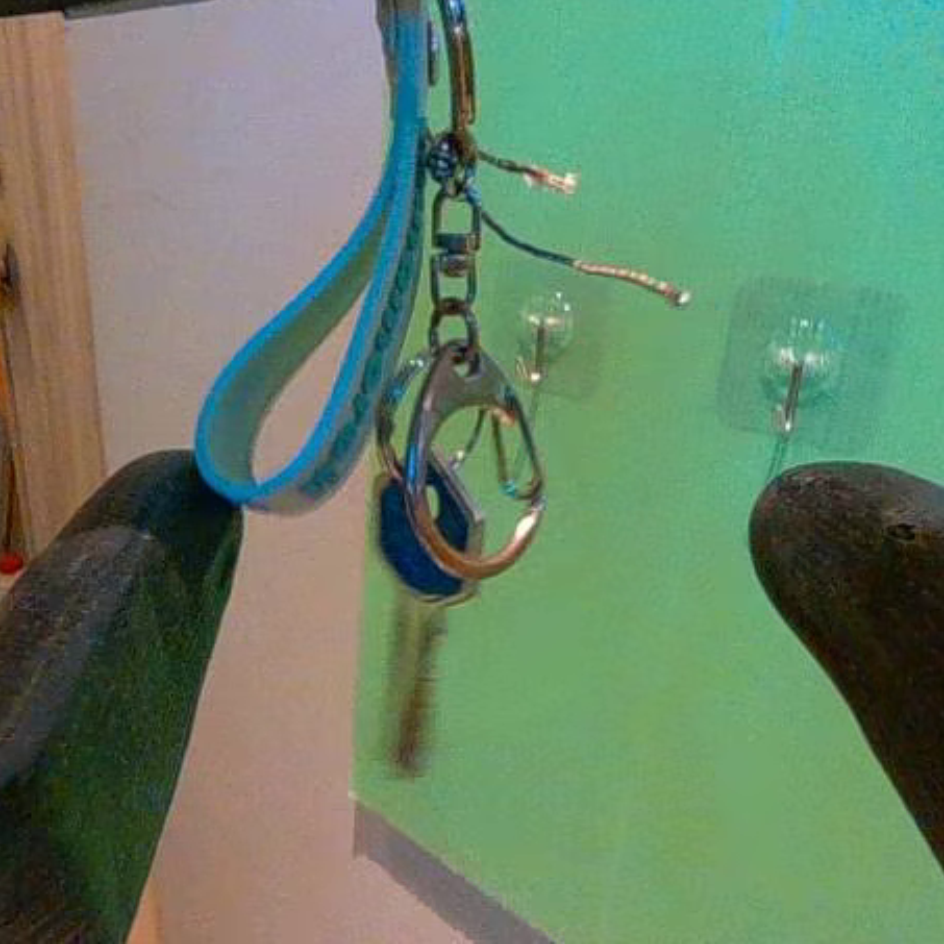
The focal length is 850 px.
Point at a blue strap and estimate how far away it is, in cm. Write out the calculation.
Pixel: (394, 215)
Endpoints: (251, 506), (426, 71)
Size in the image = sqrt((426 - 251)^2 + (506 - 71)^2) = 469 px
True size ≈ 5.9 cm
Depth = focal length * true size / size in the image = 850 * 5.9 / 469 = 10.7 cm
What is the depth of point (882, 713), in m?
0.08
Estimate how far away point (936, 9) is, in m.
0.25
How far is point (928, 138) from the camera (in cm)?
25.5
